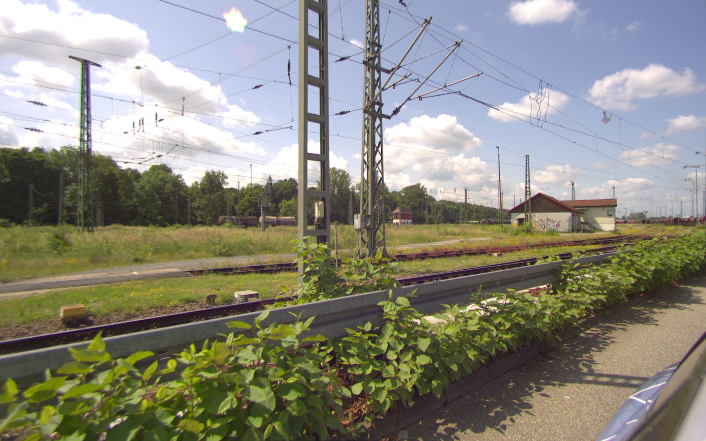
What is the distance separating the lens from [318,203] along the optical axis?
3978 mm

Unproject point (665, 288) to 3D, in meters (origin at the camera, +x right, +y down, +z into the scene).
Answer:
(6.75, 1.49, 7.77)

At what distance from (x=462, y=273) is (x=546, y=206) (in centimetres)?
5687

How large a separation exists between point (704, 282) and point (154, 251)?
786 inches

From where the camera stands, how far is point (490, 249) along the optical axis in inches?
866

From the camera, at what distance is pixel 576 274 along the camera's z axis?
5.94 metres

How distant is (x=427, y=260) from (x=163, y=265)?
11069 millimetres

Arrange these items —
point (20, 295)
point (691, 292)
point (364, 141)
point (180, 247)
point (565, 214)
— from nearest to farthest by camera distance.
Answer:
1. point (691, 292)
2. point (20, 295)
3. point (364, 141)
4. point (180, 247)
5. point (565, 214)

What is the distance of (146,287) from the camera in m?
9.07

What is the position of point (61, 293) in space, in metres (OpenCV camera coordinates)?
(-6.43, 1.66, 8.19)

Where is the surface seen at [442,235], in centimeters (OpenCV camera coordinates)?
(1085, 208, 4218)

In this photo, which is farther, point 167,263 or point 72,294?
point 167,263

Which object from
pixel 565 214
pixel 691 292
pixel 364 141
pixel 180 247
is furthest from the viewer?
pixel 565 214

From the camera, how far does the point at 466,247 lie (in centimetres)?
2309

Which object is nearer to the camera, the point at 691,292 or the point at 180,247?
the point at 691,292

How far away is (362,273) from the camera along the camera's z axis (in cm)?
1237

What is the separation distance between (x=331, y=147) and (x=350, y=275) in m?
7.49

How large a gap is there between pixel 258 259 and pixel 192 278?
559 centimetres

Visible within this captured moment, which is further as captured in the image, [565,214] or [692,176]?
[565,214]

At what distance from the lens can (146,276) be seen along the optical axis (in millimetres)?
11548

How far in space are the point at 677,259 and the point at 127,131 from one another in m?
28.0

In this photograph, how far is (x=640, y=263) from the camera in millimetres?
6926

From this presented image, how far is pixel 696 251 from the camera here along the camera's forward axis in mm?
8620
